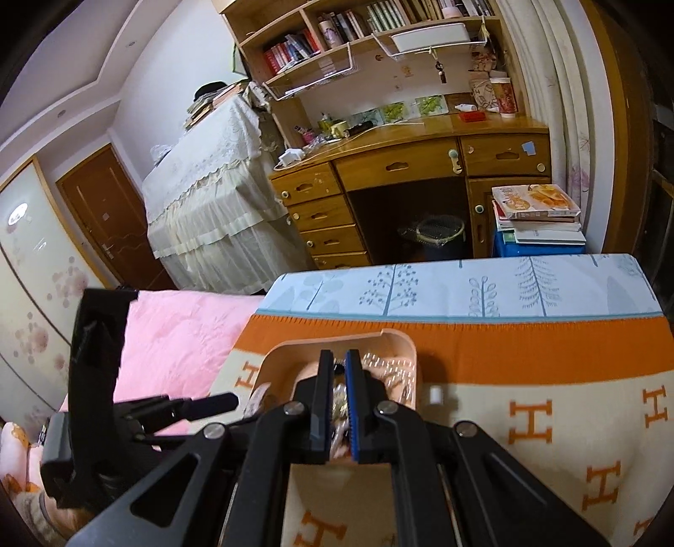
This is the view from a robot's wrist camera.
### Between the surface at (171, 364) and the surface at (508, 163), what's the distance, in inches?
50.8

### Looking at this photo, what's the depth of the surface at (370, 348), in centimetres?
27.3

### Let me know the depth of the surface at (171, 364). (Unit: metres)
0.660

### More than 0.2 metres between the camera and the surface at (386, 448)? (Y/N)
N.

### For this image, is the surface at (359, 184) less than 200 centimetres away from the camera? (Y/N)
Y.

